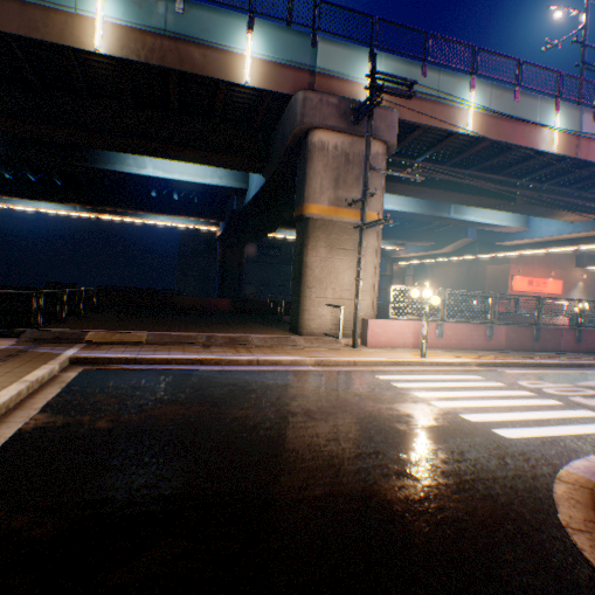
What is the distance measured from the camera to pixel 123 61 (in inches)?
495

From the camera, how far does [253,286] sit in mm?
55719

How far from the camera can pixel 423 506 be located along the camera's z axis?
3.79 metres

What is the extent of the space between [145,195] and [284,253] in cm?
2804

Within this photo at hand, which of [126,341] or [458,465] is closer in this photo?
[458,465]

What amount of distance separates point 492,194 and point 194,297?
18.2 m

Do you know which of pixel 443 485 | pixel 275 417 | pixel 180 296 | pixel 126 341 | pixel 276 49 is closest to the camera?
pixel 443 485

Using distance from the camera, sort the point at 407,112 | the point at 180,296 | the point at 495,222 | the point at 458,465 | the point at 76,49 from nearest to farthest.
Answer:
the point at 458,465 → the point at 76,49 → the point at 407,112 → the point at 180,296 → the point at 495,222

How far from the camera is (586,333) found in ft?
54.0

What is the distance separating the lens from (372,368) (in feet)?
34.7

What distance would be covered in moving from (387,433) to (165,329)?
9.65 meters

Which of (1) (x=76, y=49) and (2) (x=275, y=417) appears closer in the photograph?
(2) (x=275, y=417)

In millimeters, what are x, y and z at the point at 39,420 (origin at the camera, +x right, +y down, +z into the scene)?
(-3642, 1720, 5188)

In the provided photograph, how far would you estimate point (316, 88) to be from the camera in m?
14.6

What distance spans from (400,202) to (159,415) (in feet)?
78.2

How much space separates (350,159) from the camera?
14.3 meters

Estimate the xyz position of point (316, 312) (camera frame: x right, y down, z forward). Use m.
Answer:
(0.68, 0.56, 14.21)

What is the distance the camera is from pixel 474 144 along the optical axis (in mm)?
18324

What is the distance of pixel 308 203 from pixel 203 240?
4191 centimetres

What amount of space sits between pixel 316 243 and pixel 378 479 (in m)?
10.7

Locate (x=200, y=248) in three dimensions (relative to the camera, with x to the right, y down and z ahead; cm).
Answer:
(-1400, -711, 5315)

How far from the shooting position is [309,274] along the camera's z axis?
14.1 metres
